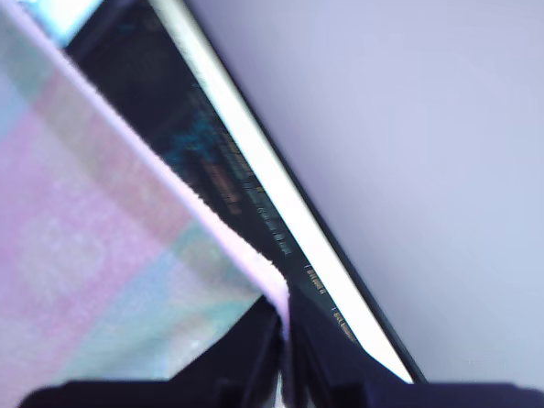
If you stretched a string from the surface at (256,87) straight to the surface at (512,302), how long would it be? No need to be exact. -> ~27 centimeters
How far does the surface at (485,202) lie from the point of view of this shot? No need to be exact. -> ~32 centimeters
Which would the camera see as farther away: the surface at (285,135) or the surface at (268,402)? -> the surface at (285,135)
am i right that the surface at (276,366) is further from camera than the surface at (512,302) -> no
